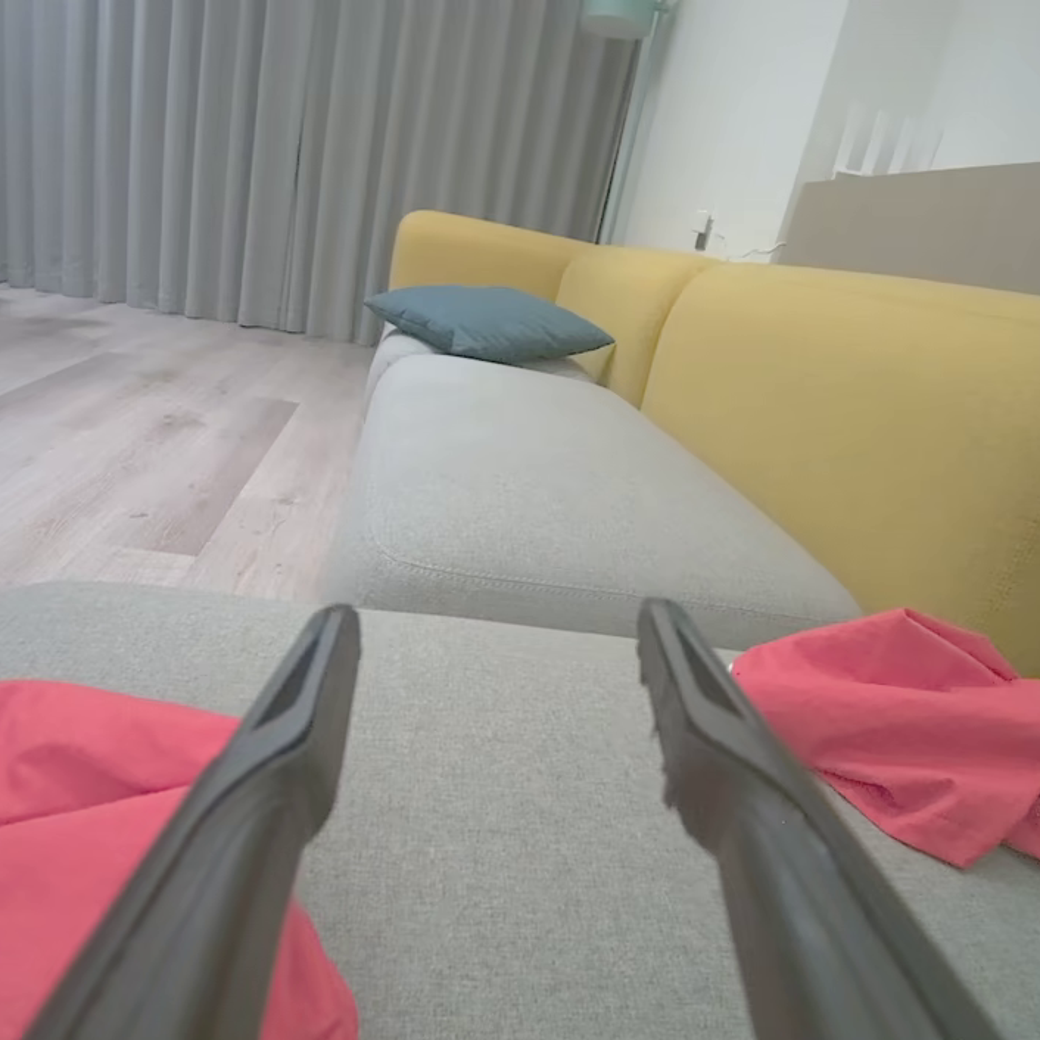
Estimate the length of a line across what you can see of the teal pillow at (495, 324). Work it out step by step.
Physical size ≈ 54.7 cm
Endpoints: (384, 318), (601, 330)
Size in the image = √((601 - 384)² + (330 - 318)²) = 217 px
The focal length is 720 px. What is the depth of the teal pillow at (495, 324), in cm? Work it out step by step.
Depth = focal length × physical size / size in the image = 720 × 54.7 / 217 = 181.5 cm
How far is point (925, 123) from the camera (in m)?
1.639
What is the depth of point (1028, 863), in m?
0.347
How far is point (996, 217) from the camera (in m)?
1.116
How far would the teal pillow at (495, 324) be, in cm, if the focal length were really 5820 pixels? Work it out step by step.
Depth = focal length × physical size / size in the image = 5820 × 54.7 / 217 = 1467.1 cm
